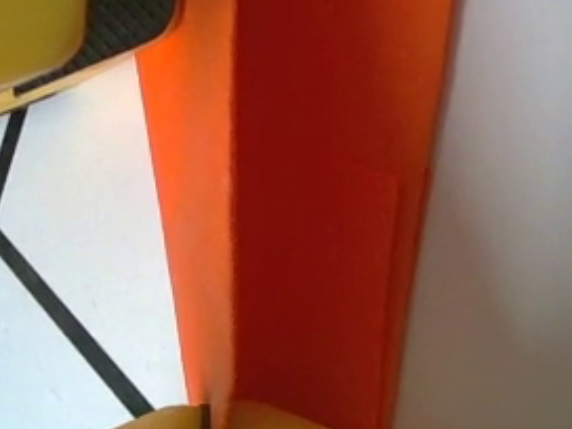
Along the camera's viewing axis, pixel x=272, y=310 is 0.090 metres out.
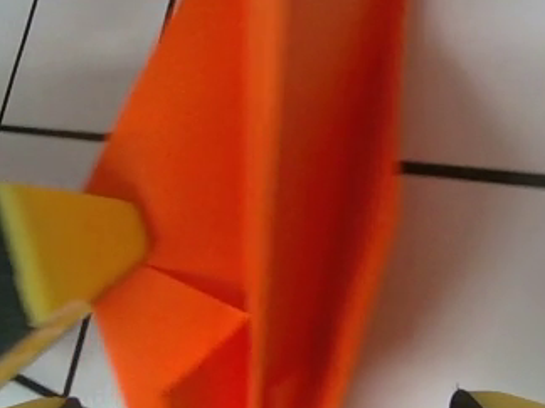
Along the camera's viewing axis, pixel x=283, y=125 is 0.145 metres out.
